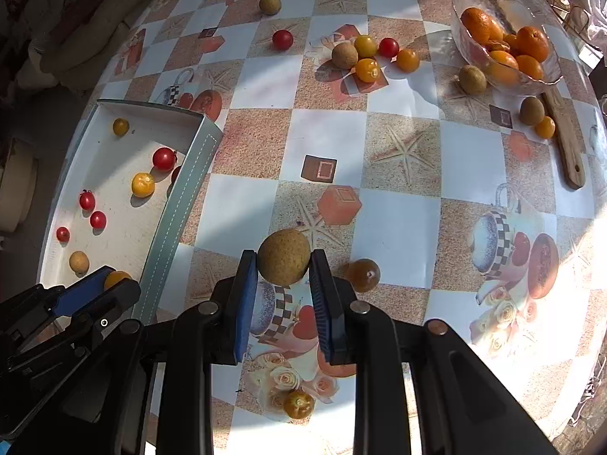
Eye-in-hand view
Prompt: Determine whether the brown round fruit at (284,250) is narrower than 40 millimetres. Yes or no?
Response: Yes.

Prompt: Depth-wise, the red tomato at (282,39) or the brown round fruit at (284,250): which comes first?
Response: The brown round fruit is nearer the lens.

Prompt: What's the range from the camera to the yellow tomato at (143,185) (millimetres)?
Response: 221 millimetres from the camera.

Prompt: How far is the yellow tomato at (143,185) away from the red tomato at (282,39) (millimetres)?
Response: About 197 millimetres apart.

